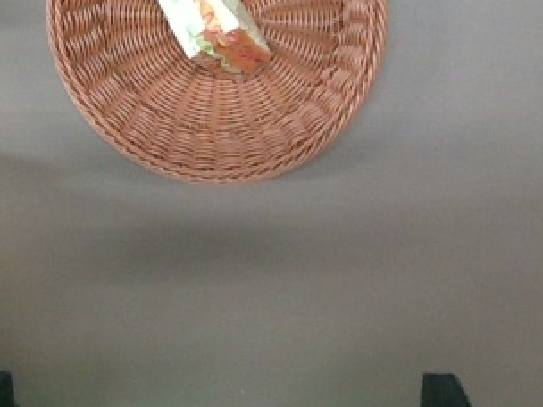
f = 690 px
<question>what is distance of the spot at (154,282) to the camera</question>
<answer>About 73.0 cm from the camera.</answer>
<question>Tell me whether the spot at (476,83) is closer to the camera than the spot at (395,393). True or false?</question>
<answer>True</answer>
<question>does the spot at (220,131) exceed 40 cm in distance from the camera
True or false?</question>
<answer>True</answer>
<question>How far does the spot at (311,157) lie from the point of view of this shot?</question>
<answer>62.3 cm, roughly.</answer>
